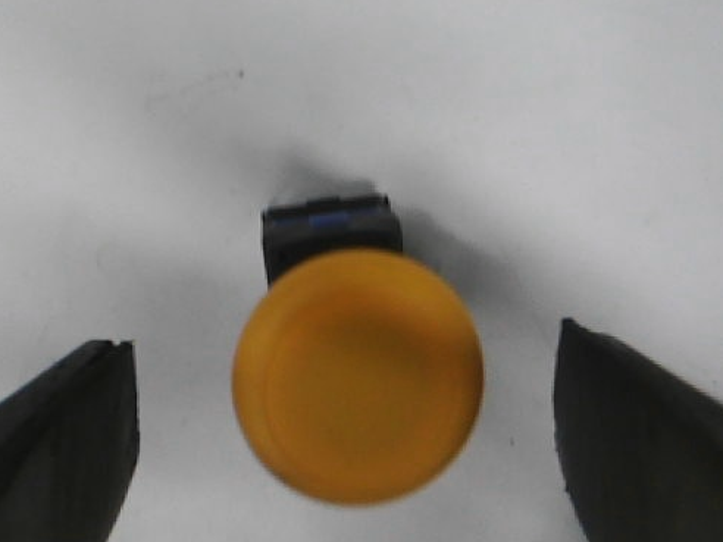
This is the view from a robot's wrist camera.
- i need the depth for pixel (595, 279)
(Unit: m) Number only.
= 0.191
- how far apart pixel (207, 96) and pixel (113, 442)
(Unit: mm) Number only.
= 92
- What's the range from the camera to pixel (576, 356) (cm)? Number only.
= 11.6
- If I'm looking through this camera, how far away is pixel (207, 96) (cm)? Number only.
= 17.1
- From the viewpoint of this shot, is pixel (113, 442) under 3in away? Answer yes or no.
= no
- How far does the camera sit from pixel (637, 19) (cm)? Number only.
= 17.7
